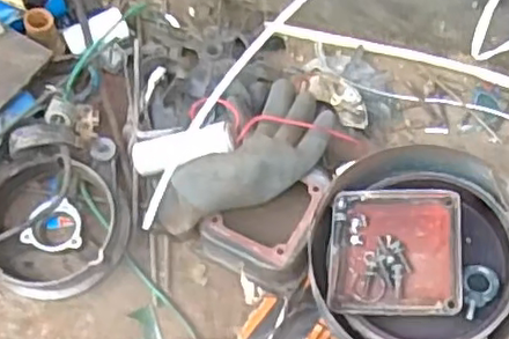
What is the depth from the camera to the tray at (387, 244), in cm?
59.9
